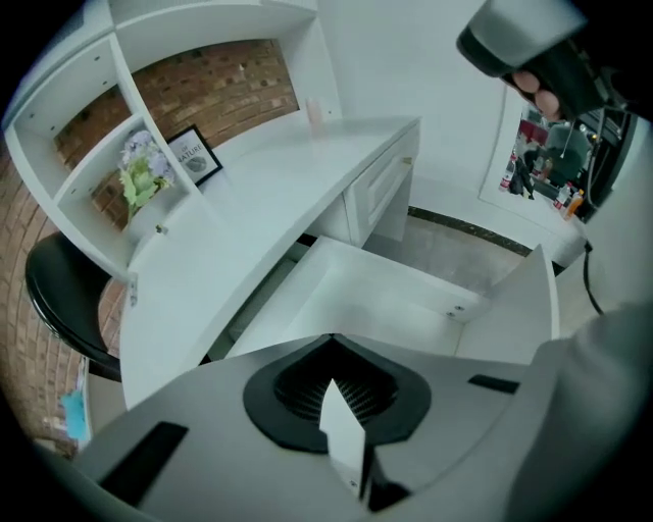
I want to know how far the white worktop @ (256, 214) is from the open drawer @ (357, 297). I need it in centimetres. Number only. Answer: 22
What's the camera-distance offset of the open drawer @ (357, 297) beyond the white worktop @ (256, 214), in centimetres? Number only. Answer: 12
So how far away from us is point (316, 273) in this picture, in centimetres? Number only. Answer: 29
